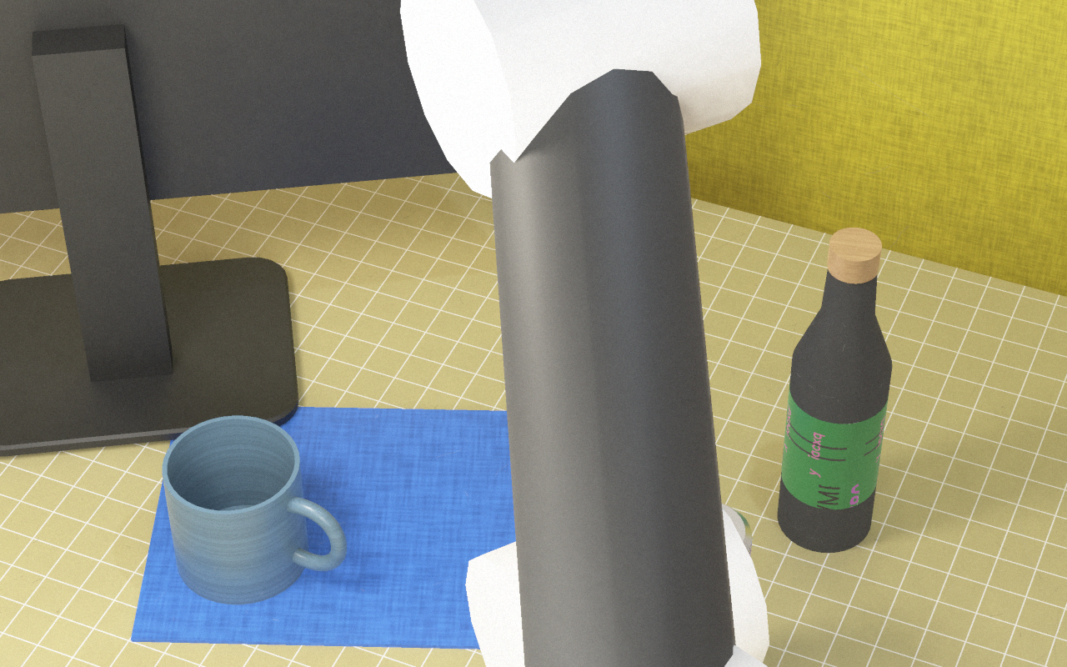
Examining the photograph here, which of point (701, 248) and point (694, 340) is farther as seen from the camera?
point (701, 248)

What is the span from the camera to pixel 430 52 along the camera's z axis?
3.404 ft

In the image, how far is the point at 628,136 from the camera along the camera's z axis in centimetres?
98.1

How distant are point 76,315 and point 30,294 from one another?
0.041m

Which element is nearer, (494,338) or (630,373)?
(630,373)

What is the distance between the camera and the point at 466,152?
103.8 centimetres

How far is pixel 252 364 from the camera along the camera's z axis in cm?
161.9

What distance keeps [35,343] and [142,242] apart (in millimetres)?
152

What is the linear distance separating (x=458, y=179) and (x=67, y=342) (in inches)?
12.77

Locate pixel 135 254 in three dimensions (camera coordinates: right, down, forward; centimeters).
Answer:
(-25.6, -5.1, 153.8)

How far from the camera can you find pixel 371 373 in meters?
1.631

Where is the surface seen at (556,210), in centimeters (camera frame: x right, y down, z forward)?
(0.9, -5.0, 97.1)

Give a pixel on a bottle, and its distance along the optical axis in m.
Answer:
[837, 405], 1.420 m

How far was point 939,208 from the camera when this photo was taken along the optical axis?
5.897 feet

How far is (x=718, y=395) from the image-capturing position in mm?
1613

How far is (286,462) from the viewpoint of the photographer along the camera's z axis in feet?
4.869

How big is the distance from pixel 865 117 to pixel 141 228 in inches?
22.13

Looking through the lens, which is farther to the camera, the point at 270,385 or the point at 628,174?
the point at 270,385
